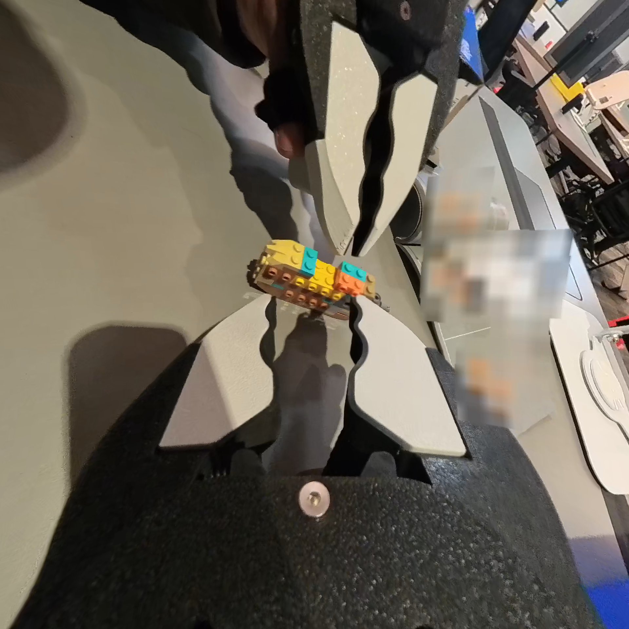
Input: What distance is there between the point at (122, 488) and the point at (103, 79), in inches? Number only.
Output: 9.4
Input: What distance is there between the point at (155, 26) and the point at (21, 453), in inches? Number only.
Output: 11.7
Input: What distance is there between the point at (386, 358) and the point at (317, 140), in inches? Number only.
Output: 3.9
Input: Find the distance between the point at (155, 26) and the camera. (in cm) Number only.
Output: 20.6
